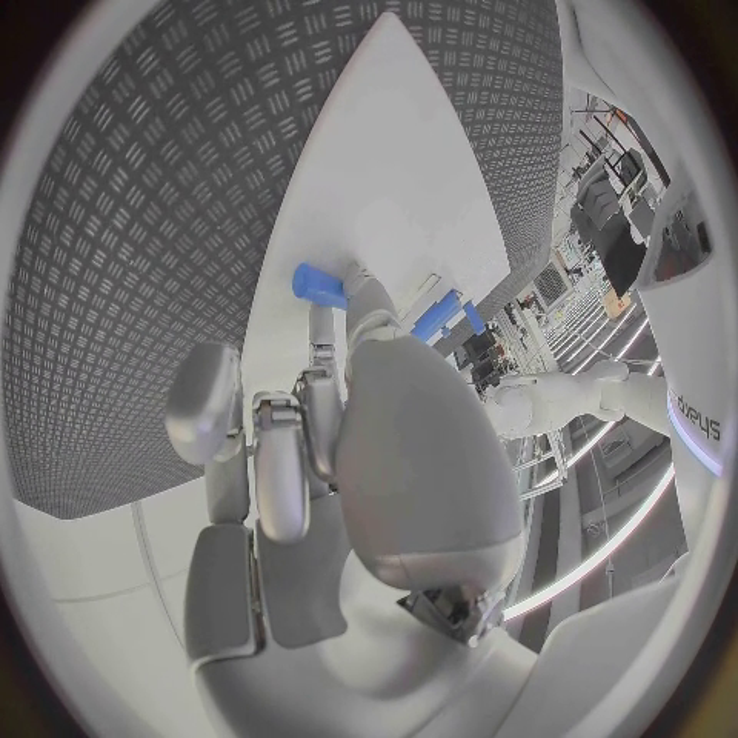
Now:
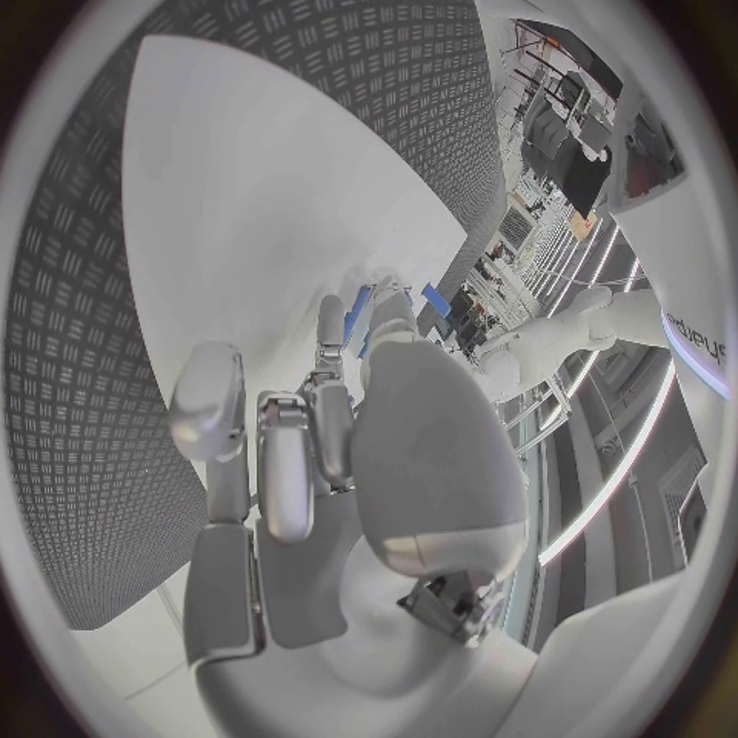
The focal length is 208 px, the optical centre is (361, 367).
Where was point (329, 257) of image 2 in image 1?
[419, 238]
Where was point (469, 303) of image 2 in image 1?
[492, 342]
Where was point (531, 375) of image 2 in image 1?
[541, 422]
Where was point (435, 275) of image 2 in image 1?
[479, 294]
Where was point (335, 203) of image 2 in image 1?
[437, 200]
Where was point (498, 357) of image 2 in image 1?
[515, 394]
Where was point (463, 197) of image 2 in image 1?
[516, 236]
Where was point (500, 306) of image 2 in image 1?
[521, 355]
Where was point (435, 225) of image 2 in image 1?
[491, 250]
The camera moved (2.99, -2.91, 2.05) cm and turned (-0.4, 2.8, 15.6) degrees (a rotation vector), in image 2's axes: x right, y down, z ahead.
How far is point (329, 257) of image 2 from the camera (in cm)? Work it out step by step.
In image 1: (419, 238)
Lens distortion: too large to triangulate
Depth by eye ≈ 10.7 cm
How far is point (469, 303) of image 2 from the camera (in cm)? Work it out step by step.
In image 1: (492, 342)
Lens distortion: too large to triangulate
Depth by eye ≈ 156.4 cm
